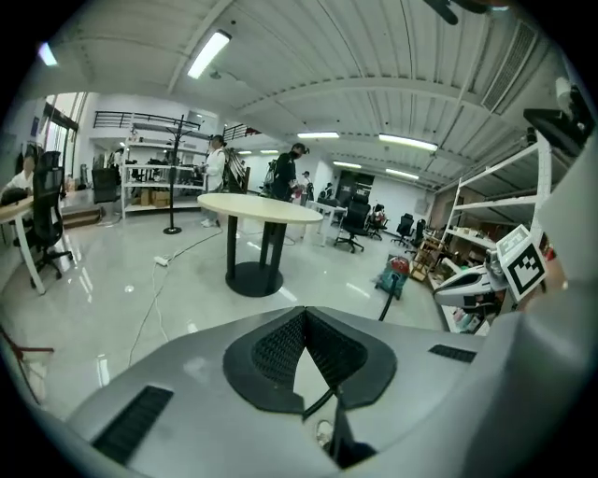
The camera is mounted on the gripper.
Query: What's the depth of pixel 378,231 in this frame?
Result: 5.66 m
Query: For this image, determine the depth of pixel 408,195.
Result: 5.16 m
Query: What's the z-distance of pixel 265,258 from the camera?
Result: 1.53 m
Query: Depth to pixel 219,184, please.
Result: 2.01 m
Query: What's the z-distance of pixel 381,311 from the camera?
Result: 1.22 m
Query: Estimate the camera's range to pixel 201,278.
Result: 1.09 m
